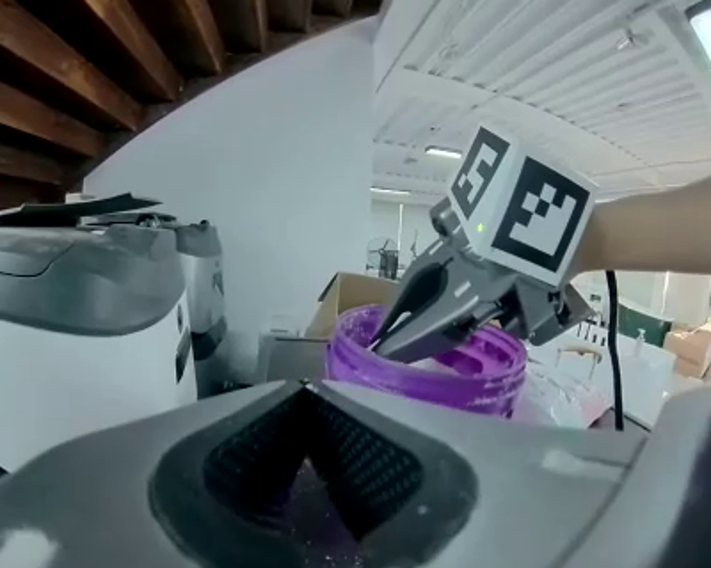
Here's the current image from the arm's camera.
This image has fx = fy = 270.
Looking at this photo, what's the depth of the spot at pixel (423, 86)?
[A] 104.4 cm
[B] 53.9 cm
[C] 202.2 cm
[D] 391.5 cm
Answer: C
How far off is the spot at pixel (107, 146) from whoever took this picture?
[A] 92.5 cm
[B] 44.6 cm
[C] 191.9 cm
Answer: A
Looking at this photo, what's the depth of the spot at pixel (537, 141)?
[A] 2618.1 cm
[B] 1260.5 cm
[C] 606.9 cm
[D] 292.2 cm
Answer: D
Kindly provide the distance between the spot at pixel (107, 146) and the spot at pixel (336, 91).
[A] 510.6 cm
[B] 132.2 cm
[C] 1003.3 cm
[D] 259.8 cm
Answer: B
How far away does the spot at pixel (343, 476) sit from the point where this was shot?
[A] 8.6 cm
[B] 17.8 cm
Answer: A
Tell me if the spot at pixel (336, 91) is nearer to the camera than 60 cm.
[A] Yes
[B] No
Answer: B
